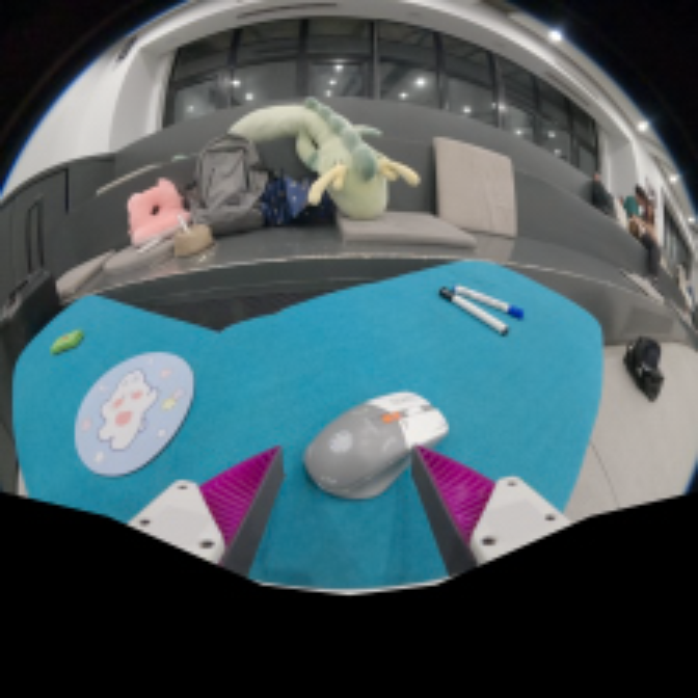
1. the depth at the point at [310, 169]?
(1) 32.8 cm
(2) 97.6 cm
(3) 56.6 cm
(2)
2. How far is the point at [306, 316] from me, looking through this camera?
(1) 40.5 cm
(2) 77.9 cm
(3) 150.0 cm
(1)
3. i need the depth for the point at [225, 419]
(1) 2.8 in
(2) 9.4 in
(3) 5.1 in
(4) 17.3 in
(2)
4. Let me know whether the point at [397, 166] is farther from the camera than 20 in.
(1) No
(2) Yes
(2)
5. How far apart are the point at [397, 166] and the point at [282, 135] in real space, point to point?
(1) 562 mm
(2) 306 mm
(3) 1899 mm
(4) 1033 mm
(1)
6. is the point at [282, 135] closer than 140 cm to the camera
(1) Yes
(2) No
(1)
